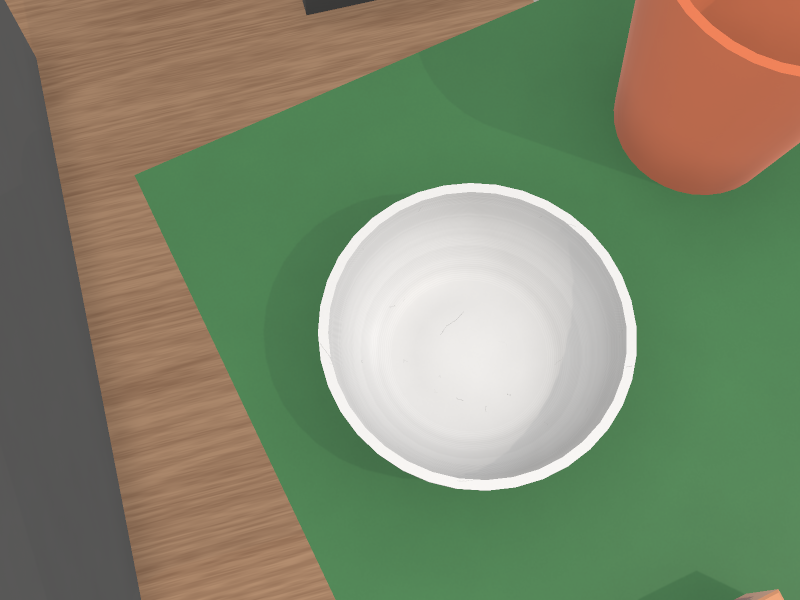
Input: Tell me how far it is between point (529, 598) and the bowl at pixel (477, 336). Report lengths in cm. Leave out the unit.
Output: 8.3
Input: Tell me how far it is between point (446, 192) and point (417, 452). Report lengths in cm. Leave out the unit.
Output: 8.0
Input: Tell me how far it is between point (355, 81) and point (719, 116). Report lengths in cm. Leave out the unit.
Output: 13.2
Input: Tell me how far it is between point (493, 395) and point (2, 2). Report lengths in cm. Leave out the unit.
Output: 94.8
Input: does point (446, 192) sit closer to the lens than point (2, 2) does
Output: yep
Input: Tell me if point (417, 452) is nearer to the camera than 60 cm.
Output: yep
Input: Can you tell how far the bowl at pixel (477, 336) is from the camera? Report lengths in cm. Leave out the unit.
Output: 35.0
